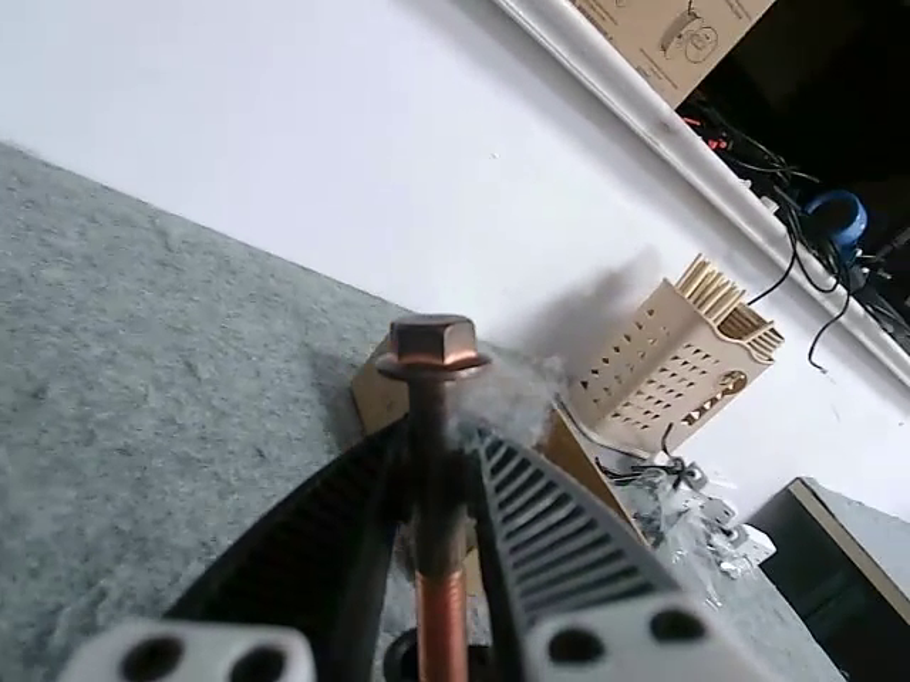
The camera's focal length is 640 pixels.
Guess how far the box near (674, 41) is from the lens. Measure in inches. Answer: The z-distance from the camera to the box near (674, 41) is 20.6 in.
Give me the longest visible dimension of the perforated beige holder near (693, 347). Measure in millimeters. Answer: The longest visible dimension of the perforated beige holder near (693, 347) is 181 mm.
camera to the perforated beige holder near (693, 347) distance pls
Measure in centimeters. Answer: The distance between the lens and the perforated beige holder near (693, 347) is 54.9 cm.
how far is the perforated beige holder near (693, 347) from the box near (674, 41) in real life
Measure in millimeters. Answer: The segment joining the box near (674, 41) and the perforated beige holder near (693, 347) has a length of 251 mm.
